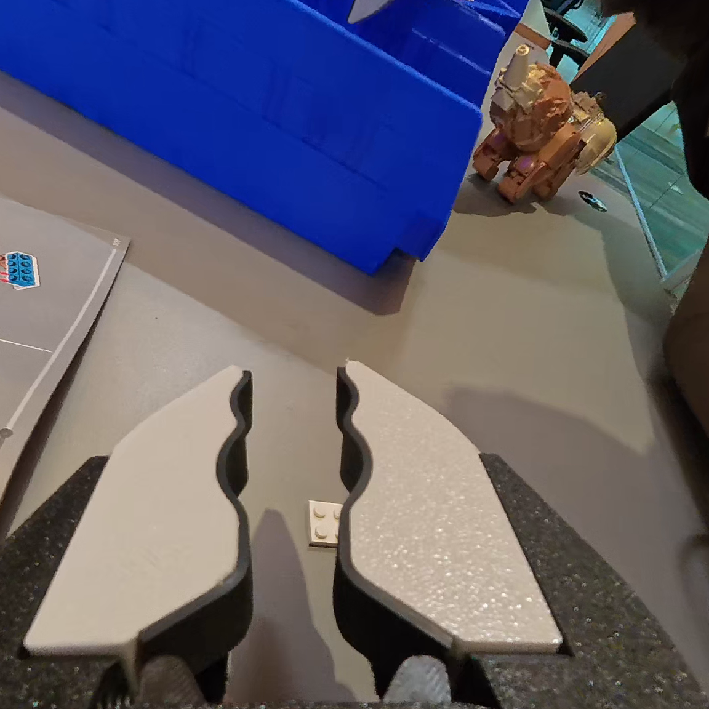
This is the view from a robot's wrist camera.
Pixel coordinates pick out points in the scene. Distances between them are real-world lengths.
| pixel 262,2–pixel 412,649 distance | 9.8 inches. |
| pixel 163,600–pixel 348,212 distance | 9.6 inches. |
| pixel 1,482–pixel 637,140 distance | 208.4 inches. |
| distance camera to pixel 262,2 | 8.8 inches. |
